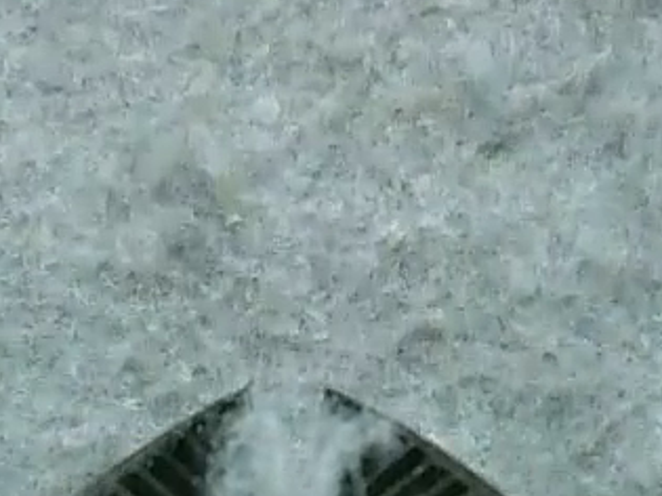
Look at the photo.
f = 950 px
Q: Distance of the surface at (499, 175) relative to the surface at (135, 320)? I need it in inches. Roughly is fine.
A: Approximately 3 inches
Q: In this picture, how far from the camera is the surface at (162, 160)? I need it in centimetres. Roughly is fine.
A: Approximately 20 centimetres
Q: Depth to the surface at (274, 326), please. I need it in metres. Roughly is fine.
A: Approximately 0.19 metres
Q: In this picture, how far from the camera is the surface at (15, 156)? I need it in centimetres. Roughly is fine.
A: Approximately 20 centimetres
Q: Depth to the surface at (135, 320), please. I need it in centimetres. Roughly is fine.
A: Approximately 19 centimetres
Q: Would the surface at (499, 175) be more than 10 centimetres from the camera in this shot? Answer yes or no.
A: Yes
